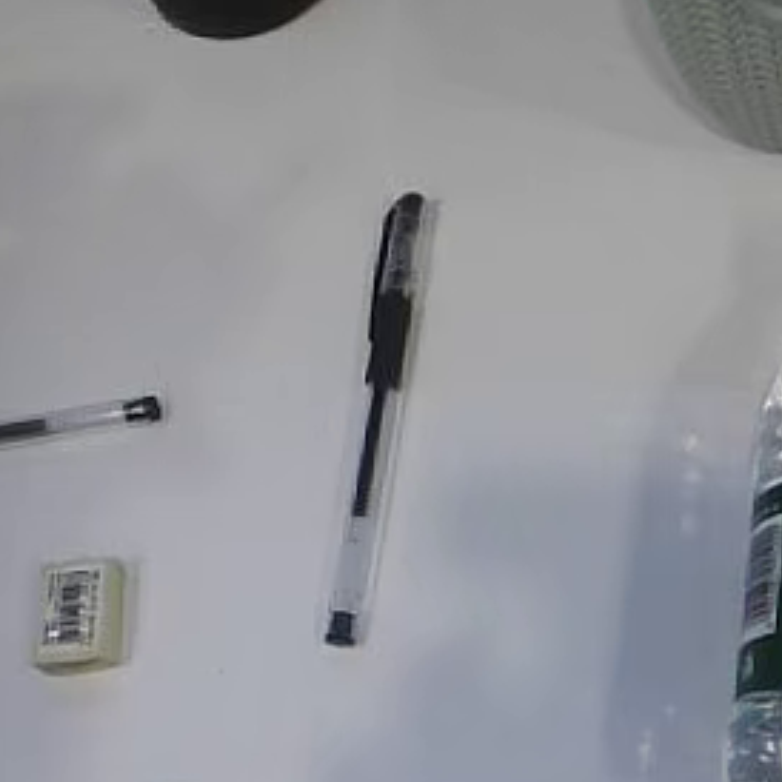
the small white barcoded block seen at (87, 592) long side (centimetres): 3.3
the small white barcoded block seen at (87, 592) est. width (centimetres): 2.3
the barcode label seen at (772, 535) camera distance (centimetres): 34.0
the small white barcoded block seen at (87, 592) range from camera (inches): 16.3
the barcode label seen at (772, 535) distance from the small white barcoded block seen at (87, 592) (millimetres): 208
